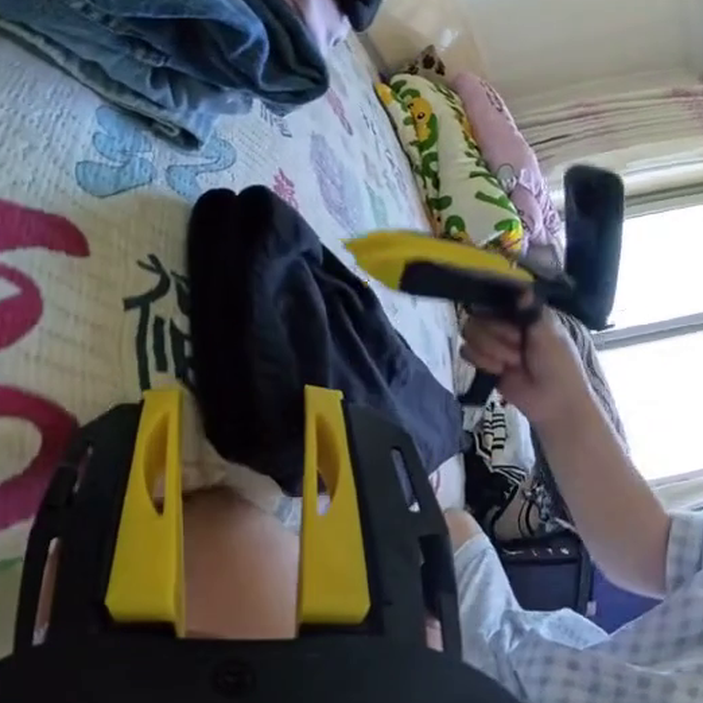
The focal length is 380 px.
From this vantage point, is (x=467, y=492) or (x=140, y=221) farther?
(x=467, y=492)

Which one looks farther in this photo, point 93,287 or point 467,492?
point 467,492

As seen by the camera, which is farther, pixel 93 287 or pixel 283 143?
pixel 283 143

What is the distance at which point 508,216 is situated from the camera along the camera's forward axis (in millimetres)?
1296

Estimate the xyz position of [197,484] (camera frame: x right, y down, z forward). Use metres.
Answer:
(-0.076, 0.067, 0.172)

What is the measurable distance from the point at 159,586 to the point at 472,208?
1.459 meters

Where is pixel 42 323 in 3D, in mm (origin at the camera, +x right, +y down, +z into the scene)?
(-110, -12, 106)

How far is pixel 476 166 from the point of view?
1335mm

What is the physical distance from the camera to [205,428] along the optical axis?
17.3 cm

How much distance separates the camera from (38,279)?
108mm

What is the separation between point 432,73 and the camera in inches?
63.50

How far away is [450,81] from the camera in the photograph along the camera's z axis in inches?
62.84

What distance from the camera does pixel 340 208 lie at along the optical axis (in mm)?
473

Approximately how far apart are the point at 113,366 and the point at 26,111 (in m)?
0.138

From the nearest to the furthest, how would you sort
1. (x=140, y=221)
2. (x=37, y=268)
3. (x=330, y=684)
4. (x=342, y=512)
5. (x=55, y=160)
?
(x=330, y=684) < (x=342, y=512) < (x=37, y=268) < (x=55, y=160) < (x=140, y=221)

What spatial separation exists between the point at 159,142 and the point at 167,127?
12 mm

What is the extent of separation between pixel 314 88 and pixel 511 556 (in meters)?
1.071

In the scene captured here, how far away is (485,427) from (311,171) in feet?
2.575

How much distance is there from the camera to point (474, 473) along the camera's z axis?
38.16 inches

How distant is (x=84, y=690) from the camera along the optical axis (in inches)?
1.18

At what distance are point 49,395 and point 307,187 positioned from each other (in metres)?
0.359

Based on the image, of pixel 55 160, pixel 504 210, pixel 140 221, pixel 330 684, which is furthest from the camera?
pixel 504 210

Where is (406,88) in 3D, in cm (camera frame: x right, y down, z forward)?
(28.2, -104.9, 135.1)
